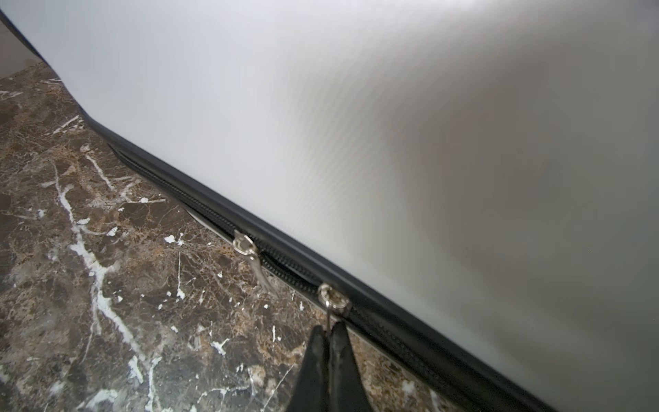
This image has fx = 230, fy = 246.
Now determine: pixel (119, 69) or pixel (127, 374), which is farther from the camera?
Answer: Pixel (127, 374) sits farther back.
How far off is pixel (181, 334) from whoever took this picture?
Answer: That's 18.4 cm.
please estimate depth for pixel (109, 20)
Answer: Roughly 7.0 cm.
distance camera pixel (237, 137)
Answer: The depth is 6.4 cm.
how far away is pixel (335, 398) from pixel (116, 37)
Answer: I get 12.0 cm.
